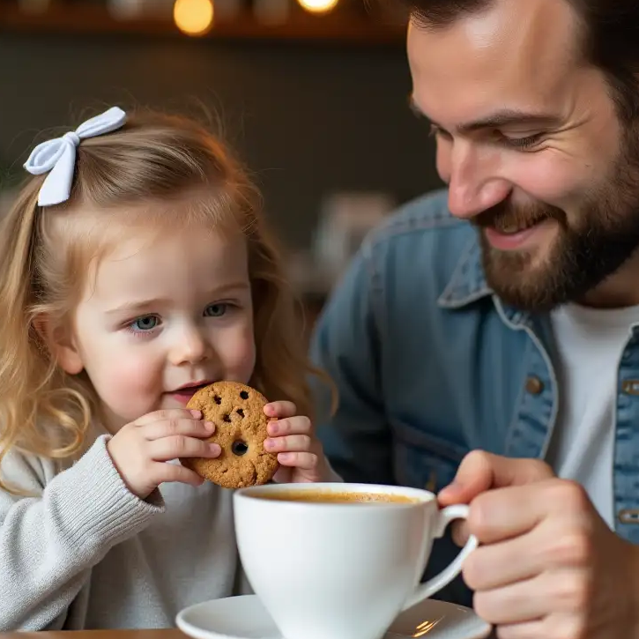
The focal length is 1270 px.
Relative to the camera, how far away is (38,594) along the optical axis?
1212 millimetres

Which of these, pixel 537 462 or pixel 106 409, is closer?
pixel 537 462

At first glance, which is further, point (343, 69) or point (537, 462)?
point (343, 69)

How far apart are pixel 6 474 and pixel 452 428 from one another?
639 millimetres

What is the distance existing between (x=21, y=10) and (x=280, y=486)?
328 cm

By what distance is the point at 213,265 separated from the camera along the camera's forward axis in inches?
54.7

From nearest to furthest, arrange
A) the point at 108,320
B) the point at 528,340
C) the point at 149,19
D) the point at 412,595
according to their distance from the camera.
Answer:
1. the point at 412,595
2. the point at 108,320
3. the point at 528,340
4. the point at 149,19

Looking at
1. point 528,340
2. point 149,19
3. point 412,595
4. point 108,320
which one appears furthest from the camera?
point 149,19

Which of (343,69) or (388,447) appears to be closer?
(388,447)

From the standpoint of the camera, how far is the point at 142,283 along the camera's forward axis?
4.46ft

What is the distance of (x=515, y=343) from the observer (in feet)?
5.62

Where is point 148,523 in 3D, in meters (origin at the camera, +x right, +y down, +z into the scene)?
(-0.17, 0.20, 1.23)

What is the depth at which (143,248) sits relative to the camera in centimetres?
137

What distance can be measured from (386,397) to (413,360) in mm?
67

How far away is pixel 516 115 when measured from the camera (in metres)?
1.45

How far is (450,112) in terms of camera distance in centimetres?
147

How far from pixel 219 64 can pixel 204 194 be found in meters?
2.94

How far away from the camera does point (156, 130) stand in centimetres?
150

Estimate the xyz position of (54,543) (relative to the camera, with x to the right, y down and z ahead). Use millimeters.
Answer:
(-249, 210, 1195)

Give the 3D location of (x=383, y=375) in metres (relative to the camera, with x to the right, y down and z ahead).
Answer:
(0.09, 0.08, 1.81)

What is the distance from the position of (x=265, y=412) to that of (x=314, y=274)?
284 cm

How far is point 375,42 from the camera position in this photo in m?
4.23

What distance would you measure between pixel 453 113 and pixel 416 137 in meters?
2.99
